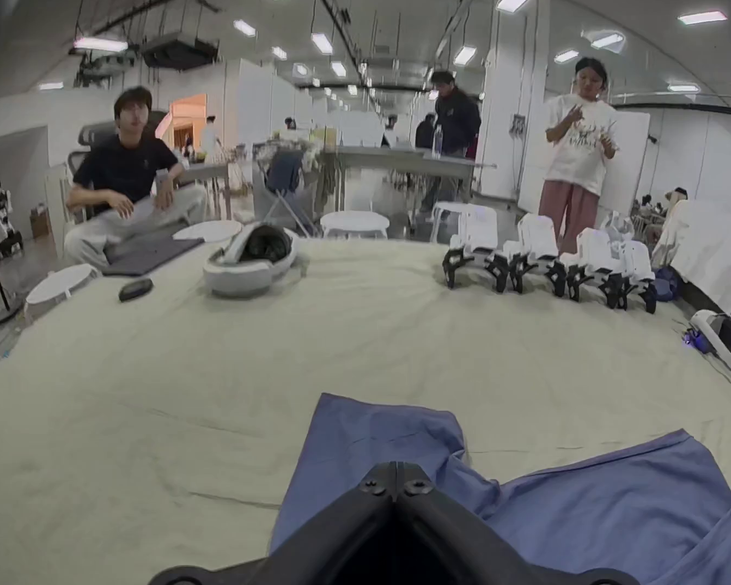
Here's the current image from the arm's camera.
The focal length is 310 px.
Question: Tell me how far into the scene the point at (386, 312) sits, measured from the camera.
Answer: 21.9 inches.

Question: Depth estimate for the point at (603, 205), please.
Answer: 110.0 inches.

Question: how far behind the sleeve at (369, 431), depth-wise, is the point at (495, 195)?
Answer: 202.4 inches.

Question: How far off is the point at (184, 462) from whoever took this picture?
Answer: 10.1 inches.

Question: Which one is farther, camera-wise: the point at (591, 559) or the point at (518, 135)?
Answer: The point at (518, 135).

Question: Looking at this photo, what's the depth of the point at (201, 391)?
Answer: 14.1 inches.

